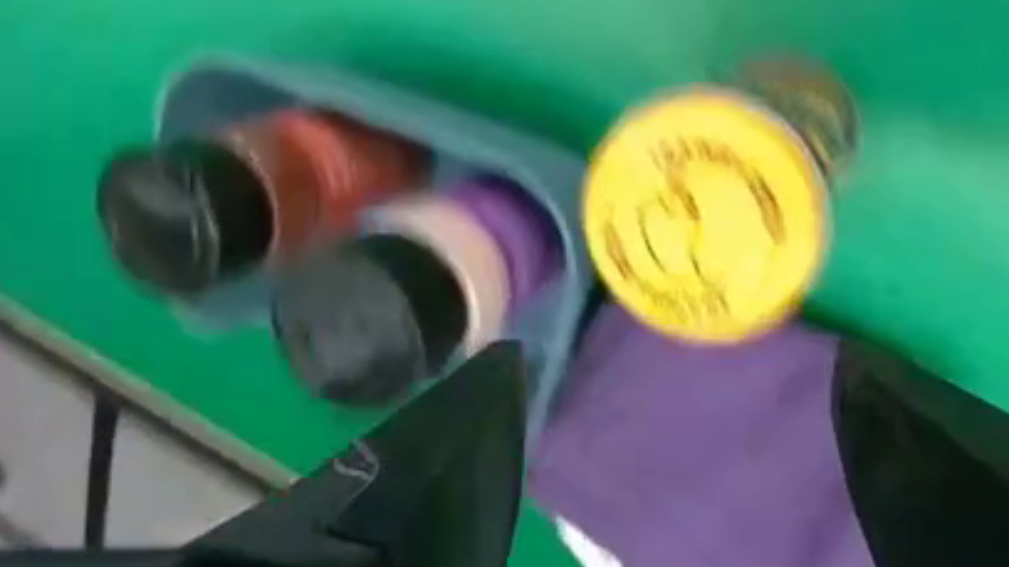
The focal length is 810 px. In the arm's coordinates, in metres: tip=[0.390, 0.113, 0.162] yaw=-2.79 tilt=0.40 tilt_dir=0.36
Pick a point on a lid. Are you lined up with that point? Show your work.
Lid: pixel (706, 214)
Going straight down, the gripper lands at: (788, 246)
Offset right in the picture ≈ -0.017 m
Offset up in the picture ≈ 0.005 m
Picture right, in the arm's axes = (cos(yaw), sin(yaw)) = (cos(-2.79), sin(-2.79)) = (-0.939, -0.344)
Picture up, in the arm's axes = (-sin(yaw), cos(yaw)) = (0.344, -0.939)
Move = offset right * picture right + offset up * picture up = -0.017 * (-0.939, -0.344) + 0.005 * (0.344, -0.939) = (0.018, 0.001) m
Goal = tip + move = (0.390, 0.113) + (0.018, 0.001) = (0.408, 0.114) m
Distance to move = sqrt(0.018^2 + 0.001^2) = 0.018 m
Lined up (within 0.02 m)? 0.018 < 0.02, so yes
